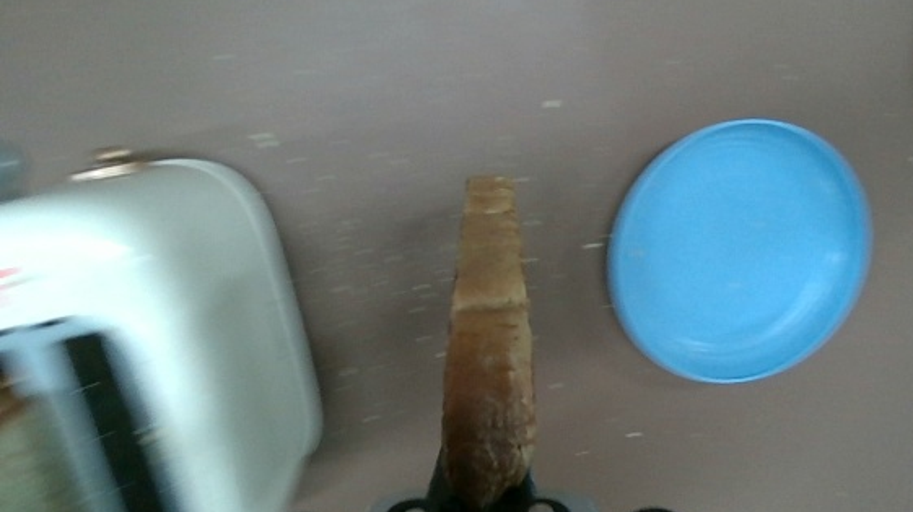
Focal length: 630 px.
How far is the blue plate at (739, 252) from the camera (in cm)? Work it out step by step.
True size ≈ 19.8 cm
Opposite edges: (739, 121), (739, 381)
Size in the image = 381 - 121 = 260 px
Distance = focal length · true size / size in the image = 630 · 19.8 / 260 = 48.0 cm
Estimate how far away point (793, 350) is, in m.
0.489
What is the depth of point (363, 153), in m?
0.428
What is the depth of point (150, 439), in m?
0.283
